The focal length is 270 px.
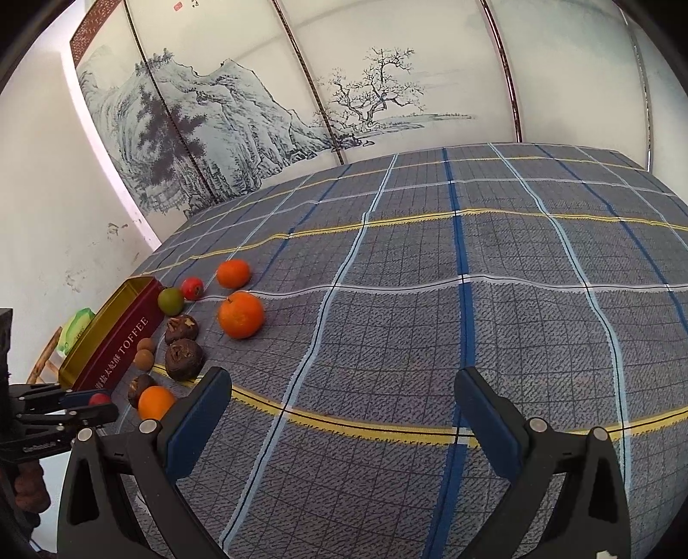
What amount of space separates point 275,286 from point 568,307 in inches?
10.12

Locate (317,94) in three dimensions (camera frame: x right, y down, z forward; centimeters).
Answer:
(-6.7, -52.4, 56.0)

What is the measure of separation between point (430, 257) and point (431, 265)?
0.49 inches

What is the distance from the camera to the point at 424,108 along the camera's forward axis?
20.01 inches

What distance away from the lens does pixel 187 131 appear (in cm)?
66.3

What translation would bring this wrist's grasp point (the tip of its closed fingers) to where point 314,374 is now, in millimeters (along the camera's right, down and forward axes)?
(-19, 18, 37)

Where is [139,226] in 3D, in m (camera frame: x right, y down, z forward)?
(-1.021, -0.327, 1.016)

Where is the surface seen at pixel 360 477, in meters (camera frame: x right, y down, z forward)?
(0.009, 0.092, 0.108)

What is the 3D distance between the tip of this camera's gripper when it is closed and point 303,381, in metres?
0.049

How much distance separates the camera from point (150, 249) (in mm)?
1094

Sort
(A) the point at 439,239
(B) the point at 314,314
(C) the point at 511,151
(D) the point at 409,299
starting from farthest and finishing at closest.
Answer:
(C) the point at 511,151 > (A) the point at 439,239 > (B) the point at 314,314 > (D) the point at 409,299

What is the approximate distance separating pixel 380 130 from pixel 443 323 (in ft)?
2.008

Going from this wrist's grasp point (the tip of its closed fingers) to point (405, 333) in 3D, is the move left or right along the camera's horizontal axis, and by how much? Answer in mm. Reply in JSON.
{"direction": "right", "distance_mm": 40}

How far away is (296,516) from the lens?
99mm

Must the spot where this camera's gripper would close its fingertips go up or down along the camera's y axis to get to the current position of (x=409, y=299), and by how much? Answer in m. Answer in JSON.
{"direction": "up", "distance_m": 0.031}

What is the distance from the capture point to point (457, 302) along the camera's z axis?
0.170m

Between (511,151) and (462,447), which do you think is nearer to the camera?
(462,447)

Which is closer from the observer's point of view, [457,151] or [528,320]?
[528,320]

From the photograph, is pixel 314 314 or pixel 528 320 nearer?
pixel 528 320

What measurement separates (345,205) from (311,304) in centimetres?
19.9

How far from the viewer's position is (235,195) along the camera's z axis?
83.3cm

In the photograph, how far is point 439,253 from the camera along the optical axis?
21.6 centimetres

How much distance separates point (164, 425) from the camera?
0.060 m

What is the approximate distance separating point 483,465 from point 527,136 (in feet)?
2.295

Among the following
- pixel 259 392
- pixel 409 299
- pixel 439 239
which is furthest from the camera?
pixel 439 239

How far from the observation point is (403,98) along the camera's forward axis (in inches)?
19.99

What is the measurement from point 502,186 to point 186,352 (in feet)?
1.297
